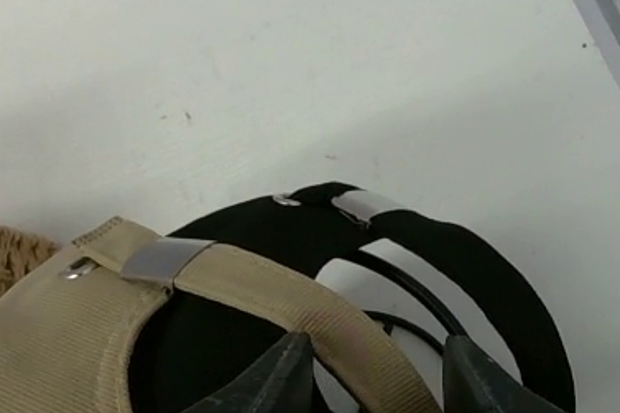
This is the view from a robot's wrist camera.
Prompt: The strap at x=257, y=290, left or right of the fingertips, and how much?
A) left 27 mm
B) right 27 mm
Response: A

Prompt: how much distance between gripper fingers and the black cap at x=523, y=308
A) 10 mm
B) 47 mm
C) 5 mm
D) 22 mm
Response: B

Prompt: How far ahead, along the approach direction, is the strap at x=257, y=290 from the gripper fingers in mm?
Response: 15 mm

